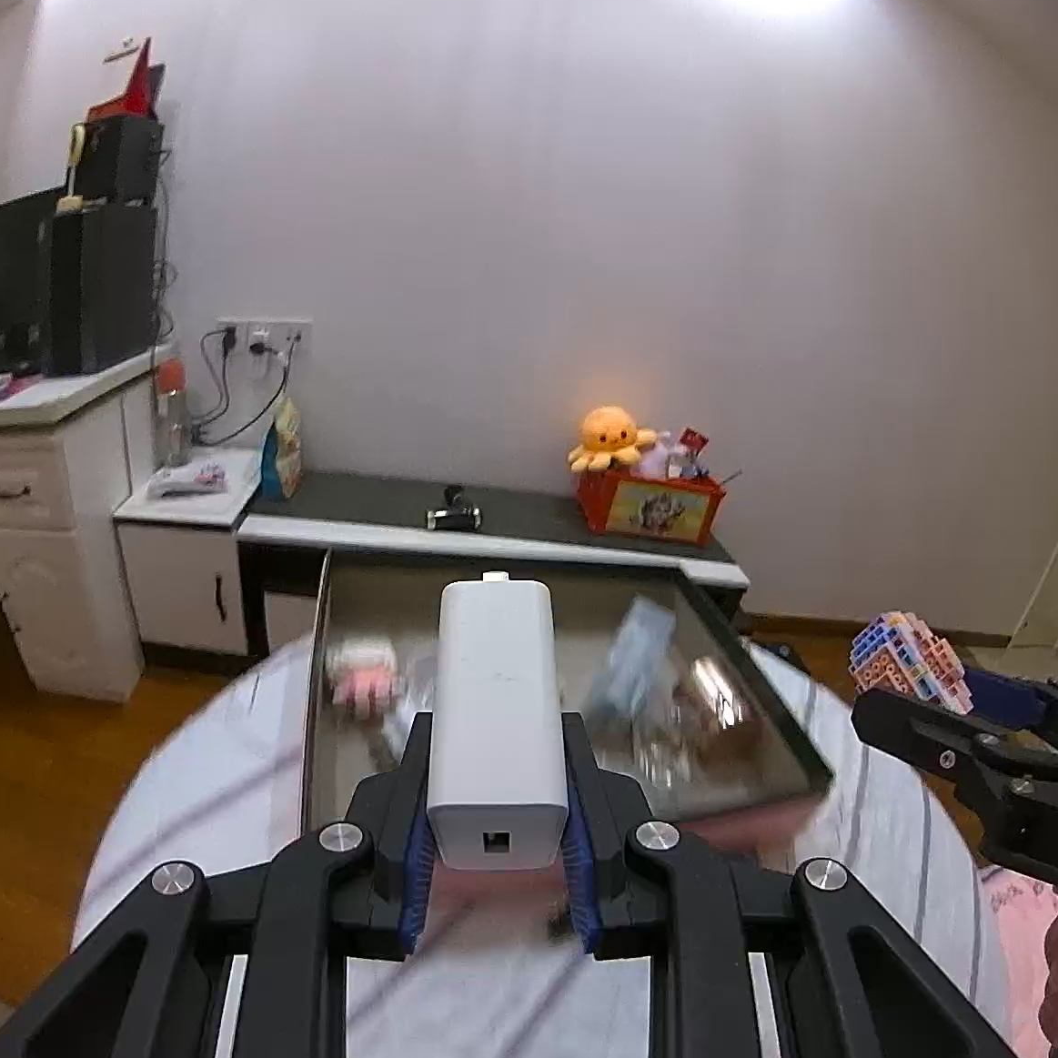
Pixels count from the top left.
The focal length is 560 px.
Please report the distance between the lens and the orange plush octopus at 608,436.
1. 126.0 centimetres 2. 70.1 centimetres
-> 1. 126.0 centimetres
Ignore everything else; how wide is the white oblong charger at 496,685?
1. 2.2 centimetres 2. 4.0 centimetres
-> 1. 2.2 centimetres
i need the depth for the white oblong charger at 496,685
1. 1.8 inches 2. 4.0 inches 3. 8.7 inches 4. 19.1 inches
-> 2. 4.0 inches
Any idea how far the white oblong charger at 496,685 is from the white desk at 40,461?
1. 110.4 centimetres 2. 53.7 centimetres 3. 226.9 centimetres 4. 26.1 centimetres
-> 1. 110.4 centimetres
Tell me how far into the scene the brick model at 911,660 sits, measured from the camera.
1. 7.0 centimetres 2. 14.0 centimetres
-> 2. 14.0 centimetres
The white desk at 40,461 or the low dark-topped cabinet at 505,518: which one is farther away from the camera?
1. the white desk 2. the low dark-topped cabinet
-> 2. the low dark-topped cabinet
